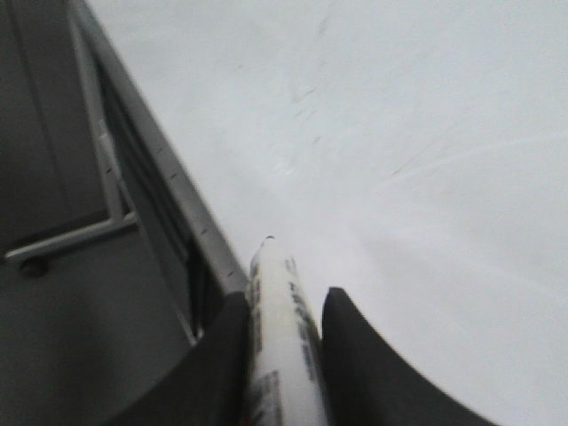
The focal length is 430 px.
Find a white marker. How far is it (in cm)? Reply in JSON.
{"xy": [287, 390], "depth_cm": 7.8}
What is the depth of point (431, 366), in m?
0.222
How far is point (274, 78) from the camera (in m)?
0.327
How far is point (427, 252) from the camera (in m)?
0.235
